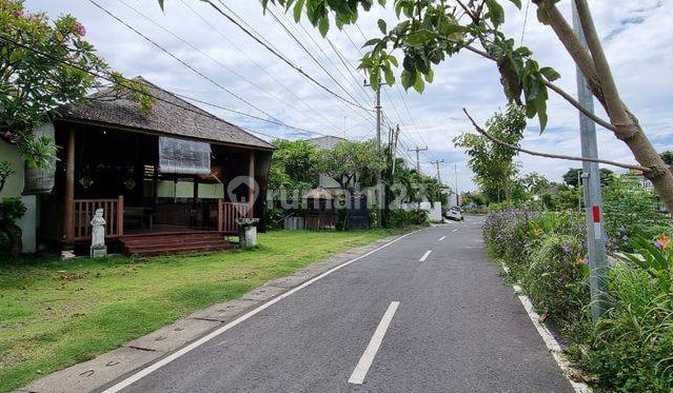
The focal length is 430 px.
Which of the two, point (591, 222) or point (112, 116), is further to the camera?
point (112, 116)

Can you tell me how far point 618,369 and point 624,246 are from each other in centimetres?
371

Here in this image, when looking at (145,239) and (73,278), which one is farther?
(145,239)

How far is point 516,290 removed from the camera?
882cm

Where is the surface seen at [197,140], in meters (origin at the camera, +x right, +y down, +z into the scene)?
(-5.06, -2.03, 15.56)

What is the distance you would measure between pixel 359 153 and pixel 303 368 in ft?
82.2

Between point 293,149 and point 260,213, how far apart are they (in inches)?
640

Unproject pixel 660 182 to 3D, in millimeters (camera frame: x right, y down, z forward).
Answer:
(947, -40, 1279)

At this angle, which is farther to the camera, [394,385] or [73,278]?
[73,278]

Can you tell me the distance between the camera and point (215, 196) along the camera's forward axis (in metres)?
22.5

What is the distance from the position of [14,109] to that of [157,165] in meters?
7.03

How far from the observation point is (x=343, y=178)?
3141cm

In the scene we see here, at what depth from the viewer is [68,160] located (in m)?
12.5

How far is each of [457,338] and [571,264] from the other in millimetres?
2072

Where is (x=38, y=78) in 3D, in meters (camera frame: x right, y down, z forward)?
(-7.37, -2.92, 10.50)

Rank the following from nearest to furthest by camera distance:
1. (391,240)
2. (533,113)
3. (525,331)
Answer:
1. (533,113)
2. (525,331)
3. (391,240)

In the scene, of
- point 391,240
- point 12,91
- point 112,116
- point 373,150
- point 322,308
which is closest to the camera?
point 322,308

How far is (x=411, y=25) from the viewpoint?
2.11 m

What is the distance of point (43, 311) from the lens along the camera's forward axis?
7.18m

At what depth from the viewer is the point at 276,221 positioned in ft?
97.4

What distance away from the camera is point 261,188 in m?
18.2

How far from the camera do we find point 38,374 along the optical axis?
15.2ft

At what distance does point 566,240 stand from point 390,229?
79.0ft
